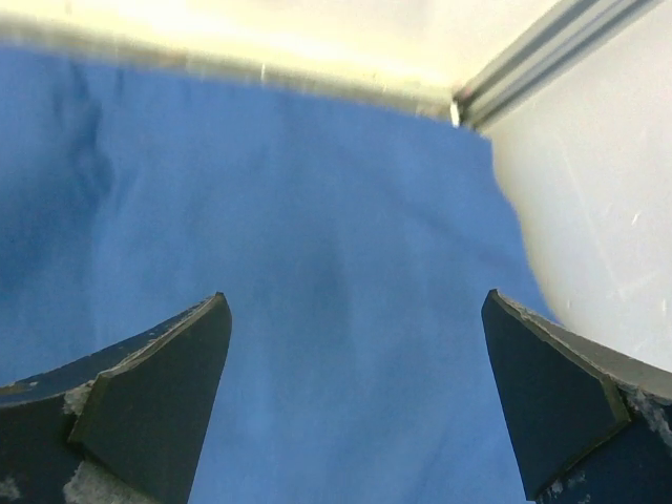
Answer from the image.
(1) Tell me if pixel column 653, row 477 is farther away than pixel column 552, row 417. Reply YES or NO.
Solution: NO.
(2) Tell me if pixel column 424, row 326 is farther away than pixel column 81, row 438. Reply YES or NO.
Solution: YES.
(3) Tell me if pixel column 335, row 301 is farther away than pixel column 85, row 223. Reply YES or NO.
Solution: YES.
(4) Let me know the depth of pixel column 56, row 226. I need it in millimeters.
Solution: 209 mm.
(5) Estimate the true distance between pixel column 424, row 326 and pixel column 552, row 417. I need it in millimeters.
Solution: 180 mm.
